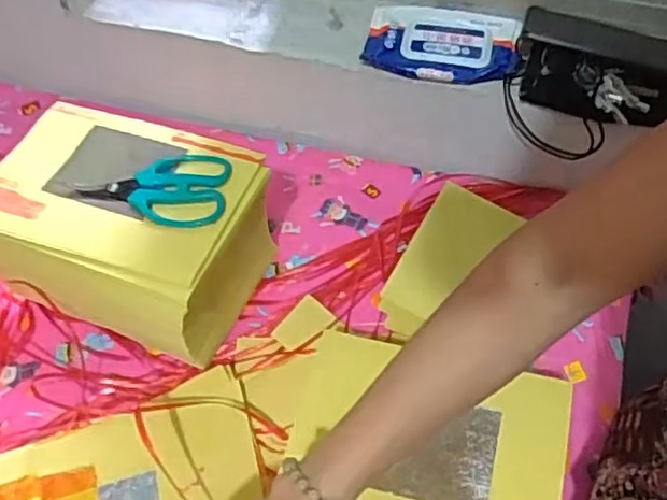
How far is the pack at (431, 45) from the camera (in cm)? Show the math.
Endpoints: (366, 37), (518, 56)
Actual size ~ 17.3 cm
Size in pixels = sqrt((518 - 366)**2 + (56 - 37)**2) = 153 px
Focal length ~ 680 px
Distance = focal length * actual size / size in pixels = 680 * 17.3 / 153 = 76.9 cm
